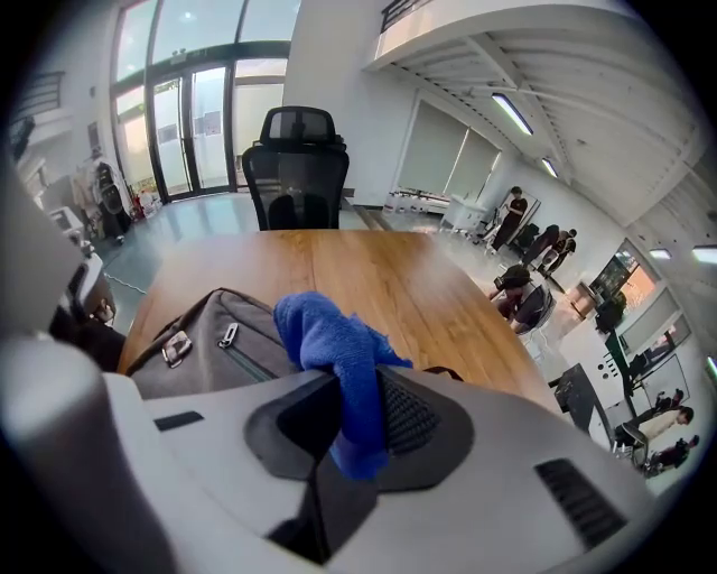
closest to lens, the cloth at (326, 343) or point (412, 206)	The cloth at (326, 343).
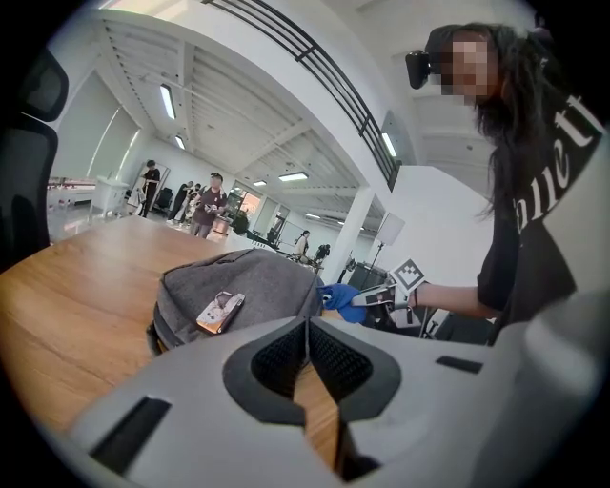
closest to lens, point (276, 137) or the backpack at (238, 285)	The backpack at (238, 285).
